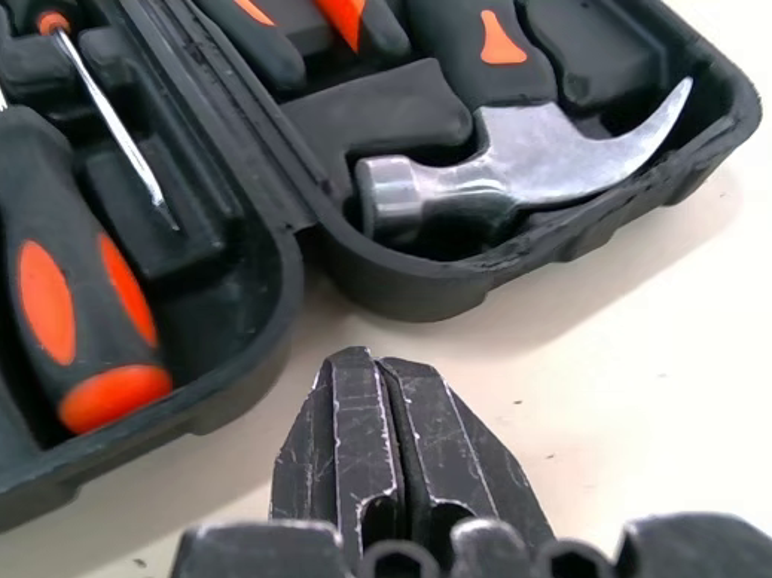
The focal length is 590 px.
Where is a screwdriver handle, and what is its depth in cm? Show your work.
Pixel: (72, 320)
Edge pixels: (11, 289), (109, 240)
Span in the image = sqrt((109 - 11)**2 + (289 - 240)**2) = 110 px
Actual span ~ 2.3 cm
Distance from the camera = focal length * actual span / span in the image = 590 * 2.3 / 110 = 12.3 cm
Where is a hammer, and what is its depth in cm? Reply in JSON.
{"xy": [518, 156], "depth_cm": 15.3}
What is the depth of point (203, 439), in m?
0.133
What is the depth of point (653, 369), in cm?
14.5
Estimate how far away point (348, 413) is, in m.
0.075
